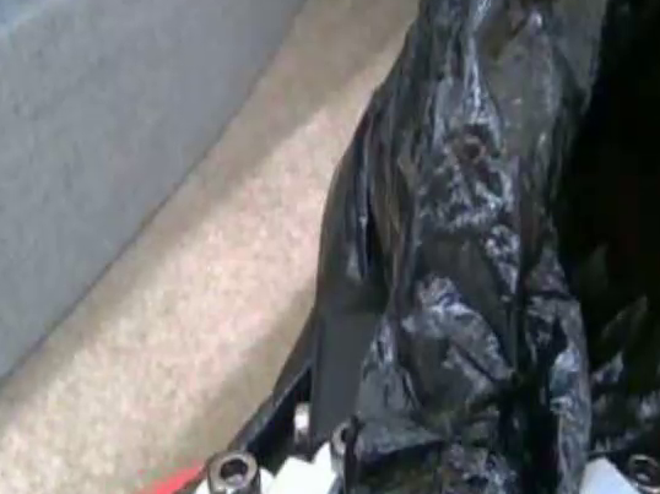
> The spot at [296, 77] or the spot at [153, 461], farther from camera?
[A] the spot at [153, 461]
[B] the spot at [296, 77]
[B]
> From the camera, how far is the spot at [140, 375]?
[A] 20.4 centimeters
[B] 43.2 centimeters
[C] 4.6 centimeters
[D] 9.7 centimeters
[B]
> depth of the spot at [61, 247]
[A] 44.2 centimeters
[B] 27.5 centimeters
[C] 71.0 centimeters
[A]
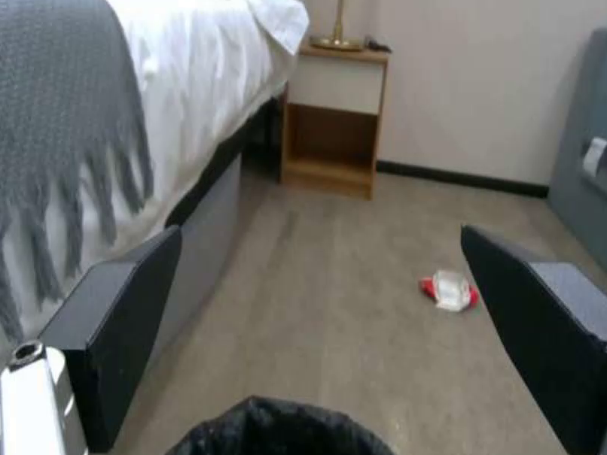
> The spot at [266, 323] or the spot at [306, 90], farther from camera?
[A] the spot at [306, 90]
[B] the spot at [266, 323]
[A]
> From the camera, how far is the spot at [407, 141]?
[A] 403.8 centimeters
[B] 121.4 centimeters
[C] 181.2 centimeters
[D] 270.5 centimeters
[C]
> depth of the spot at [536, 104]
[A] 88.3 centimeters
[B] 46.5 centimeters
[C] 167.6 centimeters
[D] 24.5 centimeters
[C]
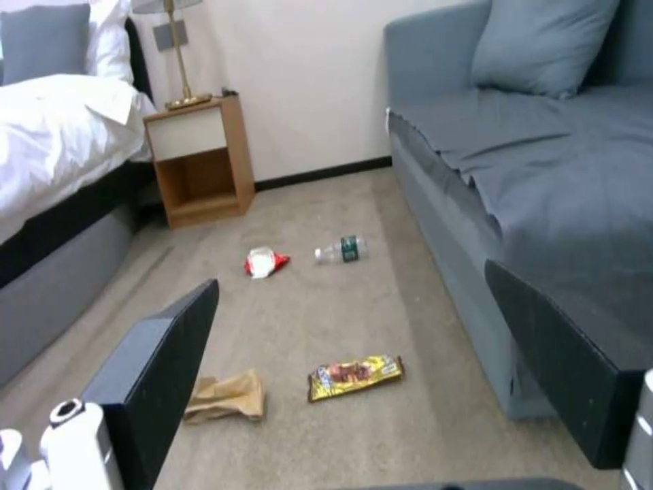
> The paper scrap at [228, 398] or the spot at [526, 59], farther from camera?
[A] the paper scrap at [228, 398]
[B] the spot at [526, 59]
[B]
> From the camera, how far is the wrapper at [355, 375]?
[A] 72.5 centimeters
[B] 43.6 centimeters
[A]
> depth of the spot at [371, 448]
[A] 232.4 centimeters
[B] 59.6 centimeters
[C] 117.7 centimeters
[B]
